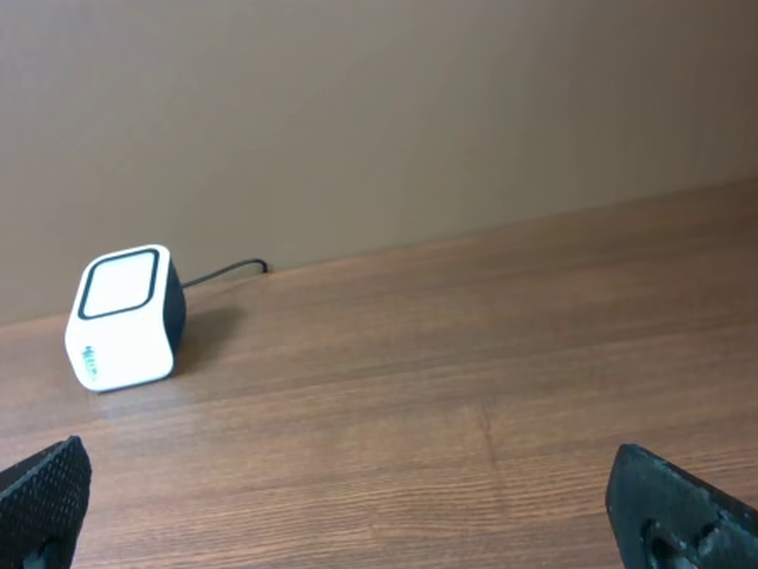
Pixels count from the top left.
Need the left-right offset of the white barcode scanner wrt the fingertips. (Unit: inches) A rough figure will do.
It comes to 8 in left.
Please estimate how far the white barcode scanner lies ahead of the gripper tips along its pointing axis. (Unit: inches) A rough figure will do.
About 13 in along the axis.
